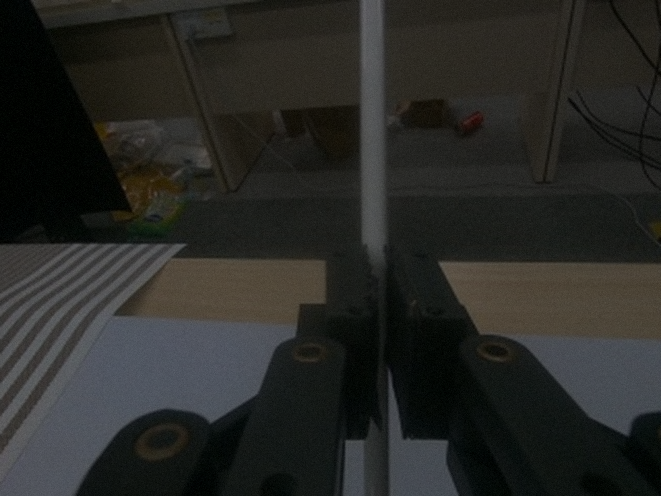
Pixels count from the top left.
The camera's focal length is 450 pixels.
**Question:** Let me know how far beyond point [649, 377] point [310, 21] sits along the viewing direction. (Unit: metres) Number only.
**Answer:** 1.12

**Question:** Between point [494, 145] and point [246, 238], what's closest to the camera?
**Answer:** point [246, 238]

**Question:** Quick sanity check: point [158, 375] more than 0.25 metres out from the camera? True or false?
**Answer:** true

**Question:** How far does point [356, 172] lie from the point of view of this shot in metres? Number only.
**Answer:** 1.83

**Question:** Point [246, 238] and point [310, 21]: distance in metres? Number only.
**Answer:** 0.73

